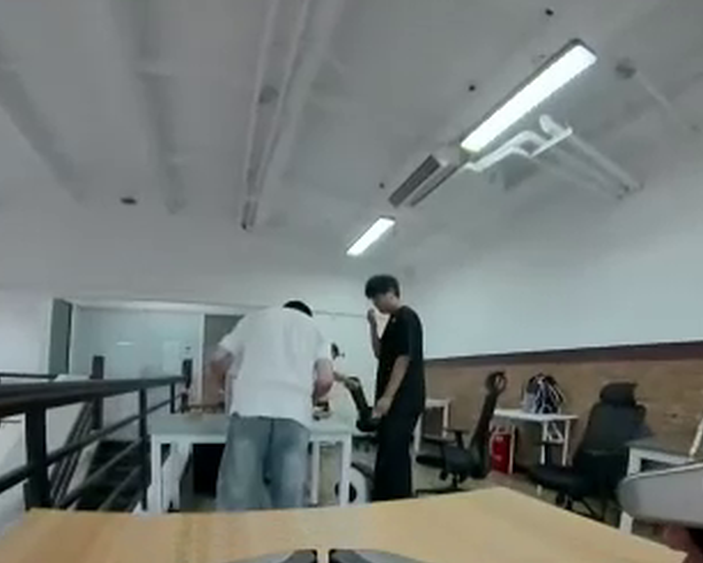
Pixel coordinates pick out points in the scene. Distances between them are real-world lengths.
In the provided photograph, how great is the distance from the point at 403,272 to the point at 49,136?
525.4cm

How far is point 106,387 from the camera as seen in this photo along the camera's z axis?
118.0 centimetres

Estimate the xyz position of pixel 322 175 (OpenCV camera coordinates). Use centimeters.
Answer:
(-31.7, -122.3, 405.2)

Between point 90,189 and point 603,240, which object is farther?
point 90,189

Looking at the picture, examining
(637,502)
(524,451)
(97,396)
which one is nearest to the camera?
(637,502)

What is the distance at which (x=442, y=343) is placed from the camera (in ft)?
16.177

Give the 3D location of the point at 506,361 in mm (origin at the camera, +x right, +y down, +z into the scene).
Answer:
(1839, 874, 3829)

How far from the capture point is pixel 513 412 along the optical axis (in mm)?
3119

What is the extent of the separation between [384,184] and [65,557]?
423.2 cm

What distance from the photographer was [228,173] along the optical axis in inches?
159.97

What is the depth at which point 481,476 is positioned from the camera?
216.7 cm

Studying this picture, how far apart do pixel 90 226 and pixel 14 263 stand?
125.5 centimetres

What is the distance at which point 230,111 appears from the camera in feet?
10.194

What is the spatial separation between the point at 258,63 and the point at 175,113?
115.4 centimetres

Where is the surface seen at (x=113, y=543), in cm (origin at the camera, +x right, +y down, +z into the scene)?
(-40.0, 41.2, 38.2)

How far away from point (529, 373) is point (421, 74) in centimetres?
302.7

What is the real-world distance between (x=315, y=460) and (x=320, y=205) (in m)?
3.355

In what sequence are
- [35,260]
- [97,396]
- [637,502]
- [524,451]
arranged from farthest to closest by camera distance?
[35,260]
[524,451]
[97,396]
[637,502]

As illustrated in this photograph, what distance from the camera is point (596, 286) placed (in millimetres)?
2869

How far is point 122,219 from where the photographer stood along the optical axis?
447.6cm

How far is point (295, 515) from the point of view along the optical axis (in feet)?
1.930

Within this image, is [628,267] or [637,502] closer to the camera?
[637,502]

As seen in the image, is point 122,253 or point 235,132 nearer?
point 235,132
